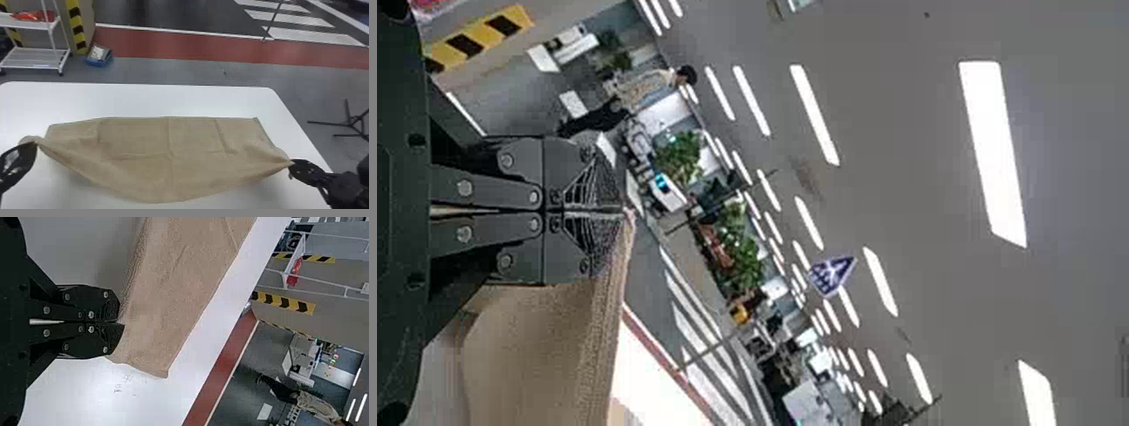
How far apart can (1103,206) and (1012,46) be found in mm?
902

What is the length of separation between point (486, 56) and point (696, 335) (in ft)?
13.78

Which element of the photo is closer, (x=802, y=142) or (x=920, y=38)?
(x=920, y=38)

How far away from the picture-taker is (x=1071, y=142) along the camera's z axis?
1849mm

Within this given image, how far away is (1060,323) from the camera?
2.64 metres

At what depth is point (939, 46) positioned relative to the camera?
88.93 inches

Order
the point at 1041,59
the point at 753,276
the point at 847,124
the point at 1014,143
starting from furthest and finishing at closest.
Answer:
the point at 753,276 → the point at 847,124 → the point at 1014,143 → the point at 1041,59

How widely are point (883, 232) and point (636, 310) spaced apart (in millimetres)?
2876

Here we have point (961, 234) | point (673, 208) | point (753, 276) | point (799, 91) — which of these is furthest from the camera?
point (753, 276)

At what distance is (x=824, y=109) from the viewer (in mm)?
4221

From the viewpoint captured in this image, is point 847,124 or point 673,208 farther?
point 673,208

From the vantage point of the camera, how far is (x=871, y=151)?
147.70 inches

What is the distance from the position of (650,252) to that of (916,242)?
364.7 centimetres

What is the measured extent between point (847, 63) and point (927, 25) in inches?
41.62

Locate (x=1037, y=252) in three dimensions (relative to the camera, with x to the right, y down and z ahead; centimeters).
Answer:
(183.8, 25.3, 246.9)

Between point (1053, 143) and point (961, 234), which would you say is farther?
point (961, 234)

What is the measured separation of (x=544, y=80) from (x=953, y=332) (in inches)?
251.00

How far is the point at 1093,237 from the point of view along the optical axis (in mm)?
2042

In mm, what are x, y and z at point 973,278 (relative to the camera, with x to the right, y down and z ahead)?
(1906, 570, 3315)

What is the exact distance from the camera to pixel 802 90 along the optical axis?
434.0 centimetres

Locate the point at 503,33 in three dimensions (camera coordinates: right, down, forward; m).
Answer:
(-1.151, -0.831, 1.755)

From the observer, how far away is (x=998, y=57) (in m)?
1.95

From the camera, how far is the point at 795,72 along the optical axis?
4.23m
